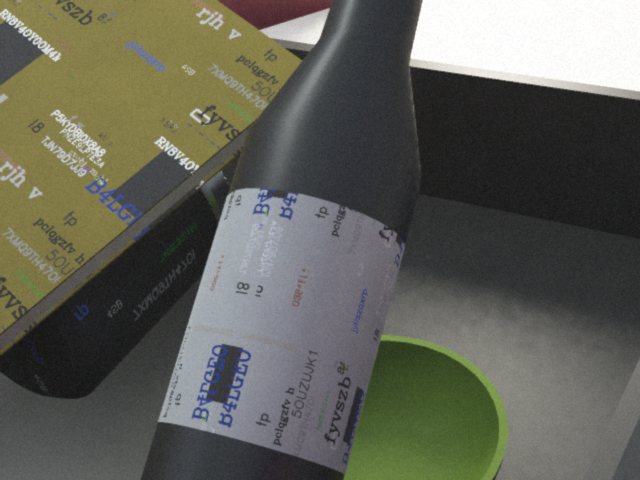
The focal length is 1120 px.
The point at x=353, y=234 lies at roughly 33.7 cm from the camera.
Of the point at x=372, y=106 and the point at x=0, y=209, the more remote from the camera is the point at x=0, y=209.
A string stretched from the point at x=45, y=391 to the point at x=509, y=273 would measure 20.7 cm.
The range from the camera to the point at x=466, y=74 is 50.1 cm.
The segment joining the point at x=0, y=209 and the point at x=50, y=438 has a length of 9.6 cm.
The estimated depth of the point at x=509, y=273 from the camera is 49.9 cm.
